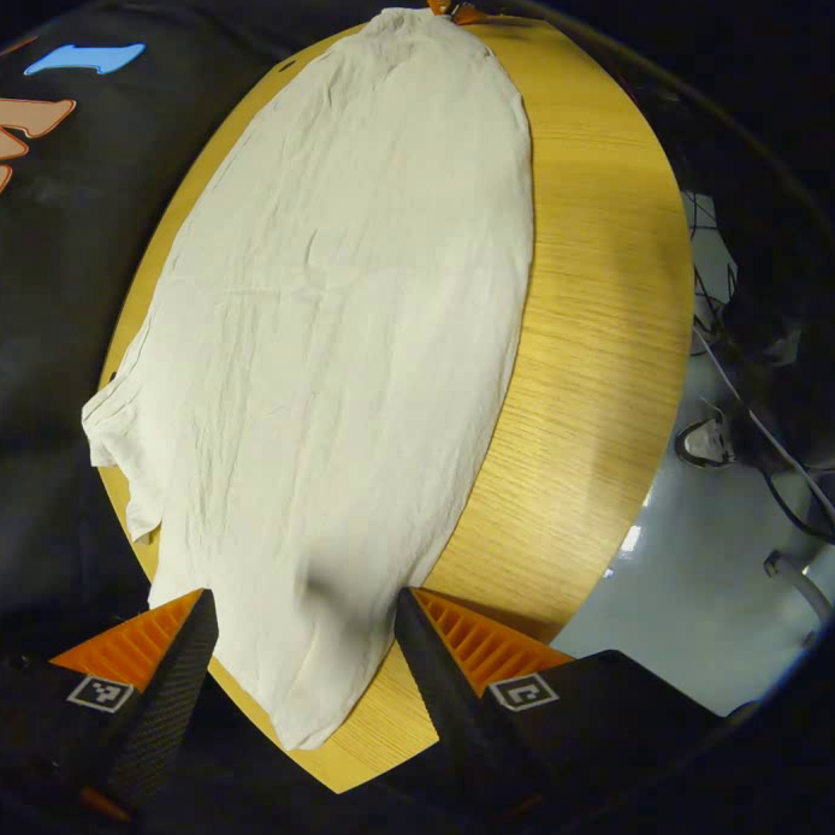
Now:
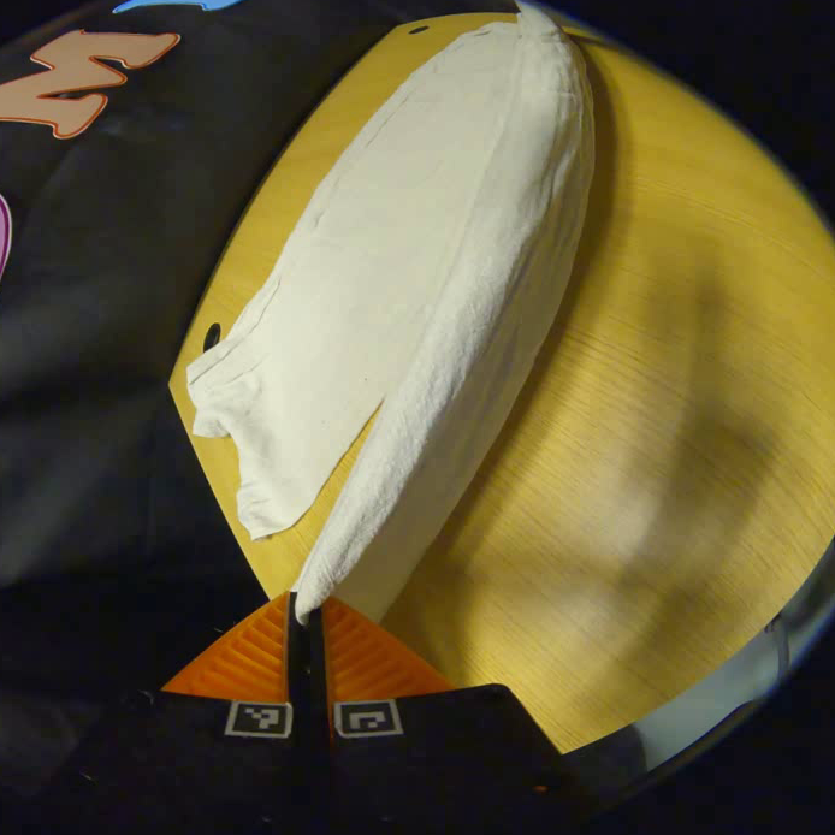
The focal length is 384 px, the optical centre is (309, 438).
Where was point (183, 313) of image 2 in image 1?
[89, 368]
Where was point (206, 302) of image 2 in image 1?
[106, 356]
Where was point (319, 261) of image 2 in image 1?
[170, 298]
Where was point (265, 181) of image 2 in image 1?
[148, 240]
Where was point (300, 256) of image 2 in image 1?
[160, 298]
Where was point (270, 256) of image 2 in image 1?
[146, 305]
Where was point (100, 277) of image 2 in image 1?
[14, 339]
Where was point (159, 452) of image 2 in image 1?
[83, 501]
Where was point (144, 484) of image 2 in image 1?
[74, 531]
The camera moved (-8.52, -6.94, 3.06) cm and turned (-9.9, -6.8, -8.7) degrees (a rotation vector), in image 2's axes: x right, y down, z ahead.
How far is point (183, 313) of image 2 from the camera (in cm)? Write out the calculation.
Match in image 1: (89, 368)
Lens distortion: too large to triangulate
Depth: about 57.1 cm
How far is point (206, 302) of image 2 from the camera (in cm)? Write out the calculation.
Match in image 1: (106, 356)
Lens distortion: too large to triangulate
Depth: about 56.1 cm
